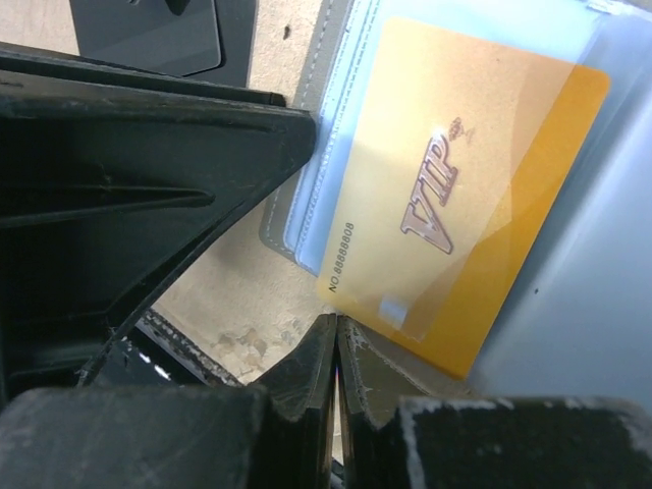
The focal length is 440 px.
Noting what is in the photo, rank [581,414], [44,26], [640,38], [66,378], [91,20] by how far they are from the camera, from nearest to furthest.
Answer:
1. [581,414]
2. [640,38]
3. [66,378]
4. [91,20]
5. [44,26]

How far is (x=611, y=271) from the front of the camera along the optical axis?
0.104 meters

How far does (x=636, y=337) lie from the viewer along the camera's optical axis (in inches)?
4.13

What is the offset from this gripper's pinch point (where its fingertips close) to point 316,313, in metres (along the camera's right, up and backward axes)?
(-0.007, 0.003, -0.015)

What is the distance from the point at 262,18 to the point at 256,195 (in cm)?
6.2

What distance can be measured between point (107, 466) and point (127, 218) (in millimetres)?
89

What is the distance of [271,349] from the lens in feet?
0.598

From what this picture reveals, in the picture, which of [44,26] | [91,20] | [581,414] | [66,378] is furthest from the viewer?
[44,26]

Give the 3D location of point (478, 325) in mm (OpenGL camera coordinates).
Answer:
(41, -22, -117)

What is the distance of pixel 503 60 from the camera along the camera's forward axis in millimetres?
98

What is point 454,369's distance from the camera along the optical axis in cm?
12.5

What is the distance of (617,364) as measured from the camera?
4.28 inches

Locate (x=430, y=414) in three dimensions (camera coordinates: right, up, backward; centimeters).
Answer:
(0.8, -1.2, -3.2)

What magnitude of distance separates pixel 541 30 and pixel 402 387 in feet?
0.270

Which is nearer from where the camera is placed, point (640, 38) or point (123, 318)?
point (640, 38)

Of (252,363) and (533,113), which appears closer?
(533,113)

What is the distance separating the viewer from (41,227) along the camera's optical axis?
100 millimetres

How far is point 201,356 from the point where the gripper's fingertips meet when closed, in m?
0.093

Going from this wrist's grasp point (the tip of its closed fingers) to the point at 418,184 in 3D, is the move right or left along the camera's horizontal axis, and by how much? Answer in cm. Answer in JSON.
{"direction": "right", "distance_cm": 2.1}

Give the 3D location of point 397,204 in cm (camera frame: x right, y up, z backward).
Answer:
(2.0, 1.1, -12.1)

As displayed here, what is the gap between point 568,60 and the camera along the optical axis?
9.2 centimetres

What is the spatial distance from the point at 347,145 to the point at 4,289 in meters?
0.090

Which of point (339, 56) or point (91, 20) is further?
point (91, 20)

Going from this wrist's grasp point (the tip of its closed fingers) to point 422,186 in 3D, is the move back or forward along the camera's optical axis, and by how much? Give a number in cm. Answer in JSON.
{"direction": "back", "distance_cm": 3.2}

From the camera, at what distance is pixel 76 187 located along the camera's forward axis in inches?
3.93

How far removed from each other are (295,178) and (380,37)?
0.168 ft

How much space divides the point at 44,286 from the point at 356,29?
10.3cm
